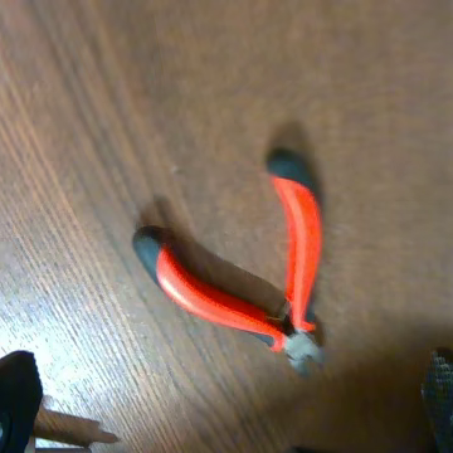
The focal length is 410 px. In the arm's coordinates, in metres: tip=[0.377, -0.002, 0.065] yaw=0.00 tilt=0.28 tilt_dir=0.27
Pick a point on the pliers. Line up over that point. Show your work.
Pliers: pixel (199, 297)
Going straight down, the gripper lands at: (183, 242)
Offset right in the picture ≈ 0.004 m
Offset up in the picture ≈ -0.018 m
Picture right, in the arm's axes = (cos(yaw), sin(yaw)) = (cos(0.00), sin(0.00)) = (1.000, 0.000)
Picture up, in the arm's axes = (-sin(yaw), cos(yaw)) = (0.000, 1.000)
Move = offset right × picture right + offset up × picture up = 0.004 × (1.000, 0.000) + (-0.018) × (0.000, 1.000) = (0.004, -0.018) m
Goal = tip + move = (0.377, -0.002) + (0.004, -0.018) = (0.381, -0.020) m
Distance to move = √(0.004² + (-0.018)²) = 0.018 m
Already lined up (within 0.02 m)? 0.018 < 0.02, so yes
